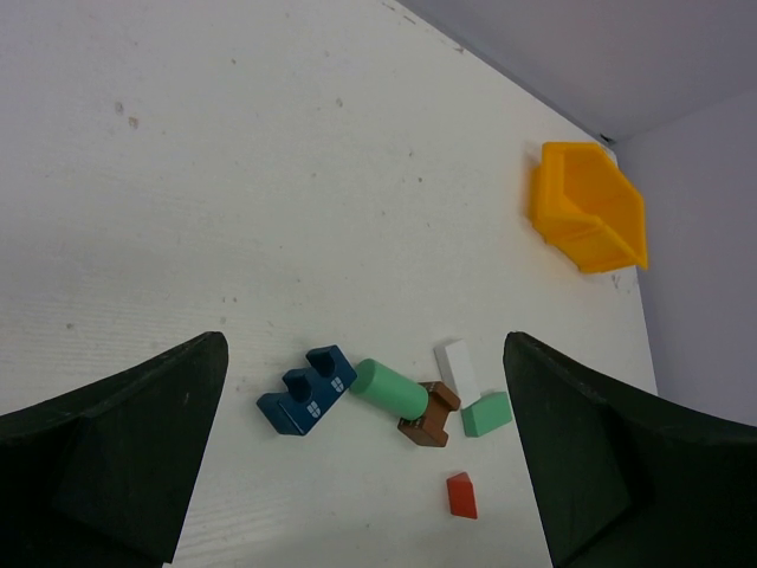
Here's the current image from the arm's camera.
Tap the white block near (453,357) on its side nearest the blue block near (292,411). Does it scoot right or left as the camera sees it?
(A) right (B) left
A
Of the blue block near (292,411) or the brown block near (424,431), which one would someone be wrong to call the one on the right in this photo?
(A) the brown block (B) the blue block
B
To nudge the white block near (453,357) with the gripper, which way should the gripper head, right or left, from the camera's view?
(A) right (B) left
A
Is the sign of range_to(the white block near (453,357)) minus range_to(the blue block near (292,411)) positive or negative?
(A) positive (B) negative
A
